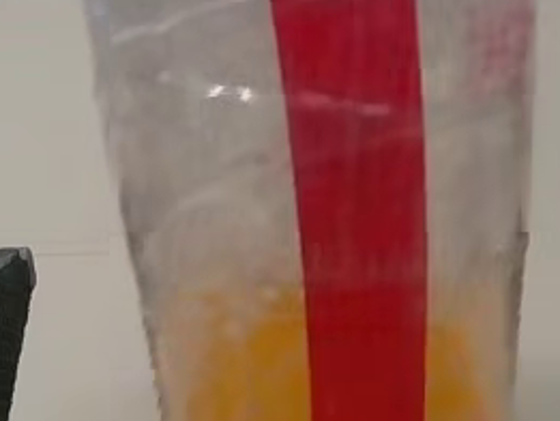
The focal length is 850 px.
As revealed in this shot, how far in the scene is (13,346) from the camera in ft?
0.302

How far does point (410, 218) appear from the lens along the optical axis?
0.274ft

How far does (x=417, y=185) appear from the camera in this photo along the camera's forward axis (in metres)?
0.083

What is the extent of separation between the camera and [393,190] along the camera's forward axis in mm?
82

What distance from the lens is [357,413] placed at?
0.086 m
